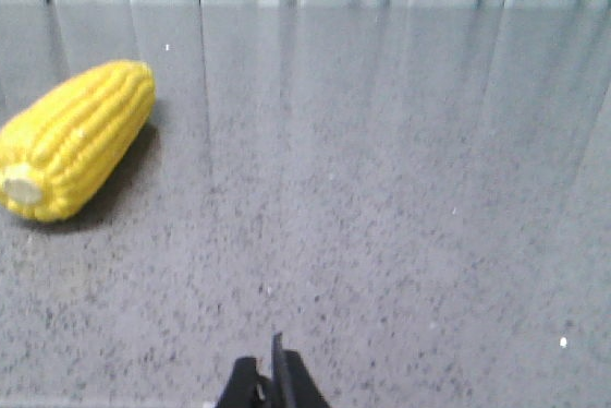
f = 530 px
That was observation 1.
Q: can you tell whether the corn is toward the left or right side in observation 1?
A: left
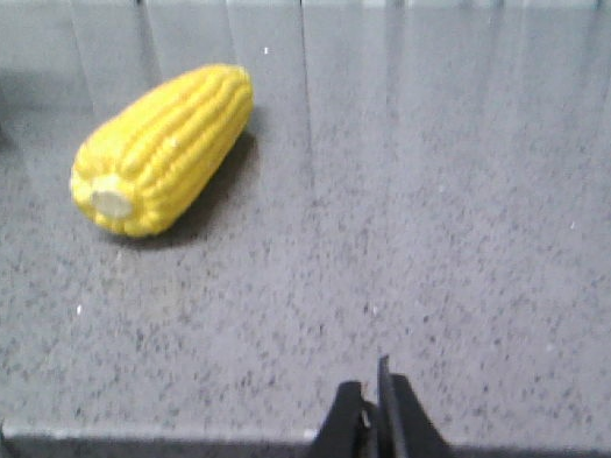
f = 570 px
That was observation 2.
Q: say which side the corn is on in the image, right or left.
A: left
